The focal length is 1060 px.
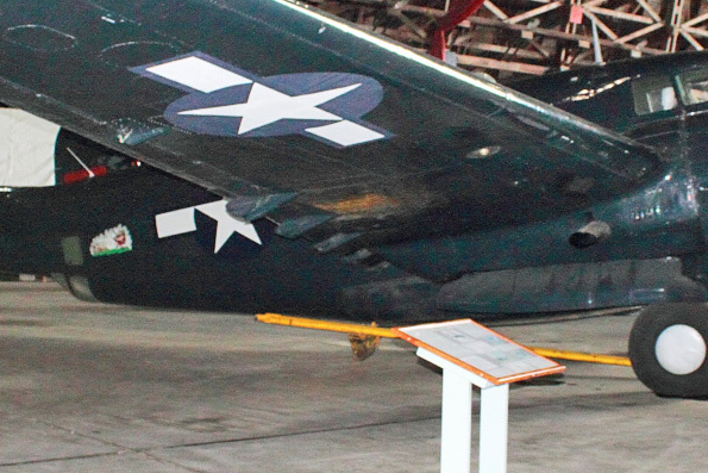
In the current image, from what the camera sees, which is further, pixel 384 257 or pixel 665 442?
pixel 384 257

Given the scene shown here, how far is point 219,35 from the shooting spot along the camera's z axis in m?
4.62

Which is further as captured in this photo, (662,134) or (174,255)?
(174,255)

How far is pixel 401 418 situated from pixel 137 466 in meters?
1.91

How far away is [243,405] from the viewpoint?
6.72m

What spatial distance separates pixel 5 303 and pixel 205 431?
10.5 metres

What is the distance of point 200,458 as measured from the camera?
5084 mm

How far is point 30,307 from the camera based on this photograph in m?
14.7

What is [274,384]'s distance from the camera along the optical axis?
7.74 metres

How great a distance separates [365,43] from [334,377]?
153 inches

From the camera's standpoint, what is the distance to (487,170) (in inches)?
244

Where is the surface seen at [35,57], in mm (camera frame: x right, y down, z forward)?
(-1419, -796, 4736)

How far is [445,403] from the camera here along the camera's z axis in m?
3.80

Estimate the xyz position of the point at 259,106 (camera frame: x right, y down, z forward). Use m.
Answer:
(-0.47, -0.65, 5.30)

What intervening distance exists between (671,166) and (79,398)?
13.4 feet

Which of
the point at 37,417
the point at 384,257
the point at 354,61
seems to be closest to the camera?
the point at 354,61

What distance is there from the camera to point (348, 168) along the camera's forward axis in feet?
20.0

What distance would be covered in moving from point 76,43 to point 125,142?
115cm

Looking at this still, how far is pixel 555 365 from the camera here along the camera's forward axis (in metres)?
4.28

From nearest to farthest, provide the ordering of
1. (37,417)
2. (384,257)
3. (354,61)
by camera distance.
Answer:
1. (354,61)
2. (37,417)
3. (384,257)

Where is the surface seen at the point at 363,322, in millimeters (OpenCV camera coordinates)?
(74, 643, 8053)

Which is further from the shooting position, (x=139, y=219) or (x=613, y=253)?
(x=139, y=219)

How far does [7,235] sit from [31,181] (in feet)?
31.6
